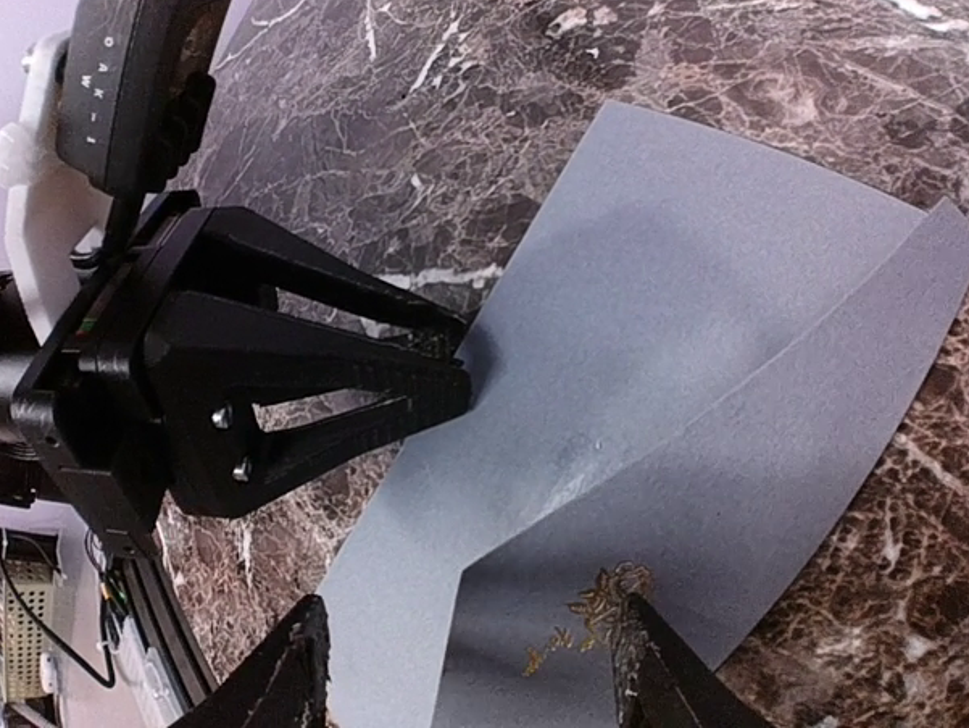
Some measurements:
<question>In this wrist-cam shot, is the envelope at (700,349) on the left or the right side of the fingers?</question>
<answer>Right, that's it.</answer>
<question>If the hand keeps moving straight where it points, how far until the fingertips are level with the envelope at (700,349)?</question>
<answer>Still 4.1 centimeters.</answer>
